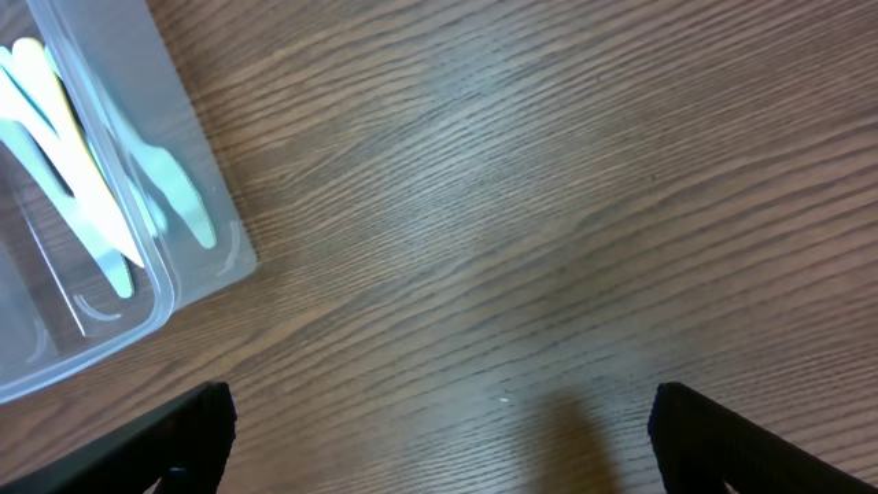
- I need the approach-axis distance from the fingertips to the white plastic utensil at pixel 62,144. Answer in centimeters. Answer in a sentence.
- That'd be 23.1 centimetres.
- how much do i slide the jaws over and up or down so they're lined up on the white plastic utensil at pixel 62,144
Answer in centimeters. Answer in a sentence.
- You'd go 25.8 centimetres to the left and 0.8 centimetres up.
